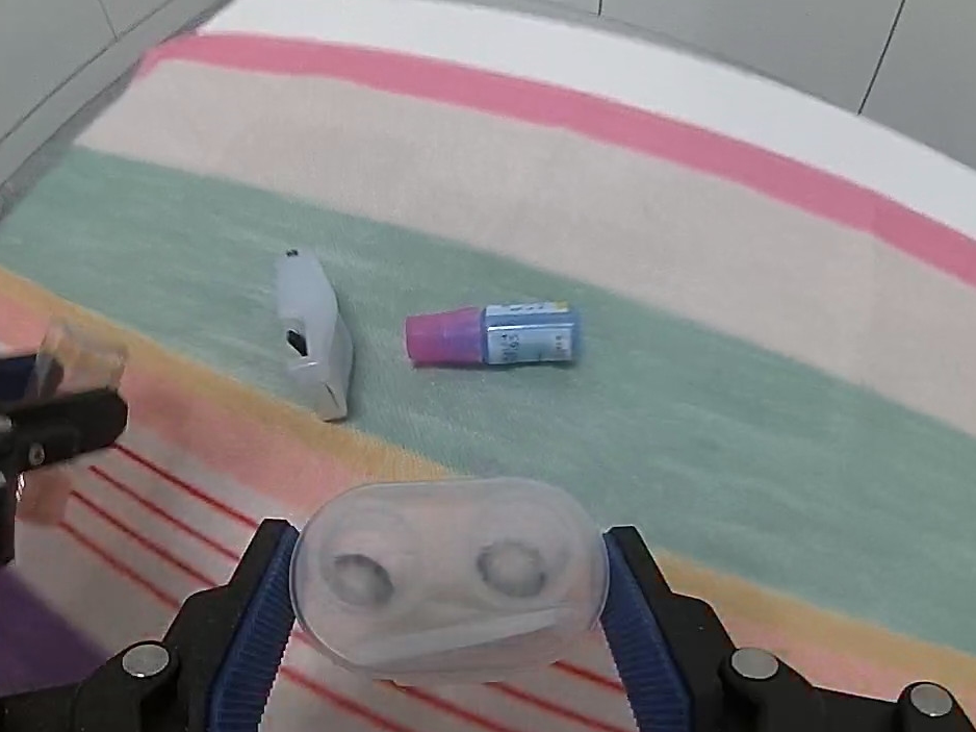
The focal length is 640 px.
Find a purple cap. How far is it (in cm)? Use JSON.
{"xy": [436, 338], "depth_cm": 21.0}
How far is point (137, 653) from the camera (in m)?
0.07
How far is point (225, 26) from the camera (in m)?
0.35
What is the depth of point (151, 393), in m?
0.22
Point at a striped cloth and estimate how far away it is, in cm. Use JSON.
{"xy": [841, 413], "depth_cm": 19.7}
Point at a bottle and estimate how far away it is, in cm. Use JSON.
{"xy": [505, 333], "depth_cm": 20.4}
